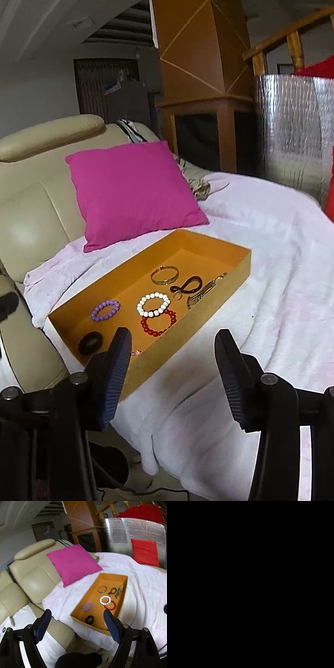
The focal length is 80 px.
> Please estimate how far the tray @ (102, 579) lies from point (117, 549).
The estimated distance from point (117, 549) to the tray @ (102, 579) is 84.1cm.
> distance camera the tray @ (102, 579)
From the viewpoint of this photo, the tray @ (102, 579) is 56.5cm away.
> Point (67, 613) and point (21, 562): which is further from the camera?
Of the two, point (67, 613) and point (21, 562), the farther is point (21, 562).
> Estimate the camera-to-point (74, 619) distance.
The range from the camera to point (74, 619) is 32.2cm.
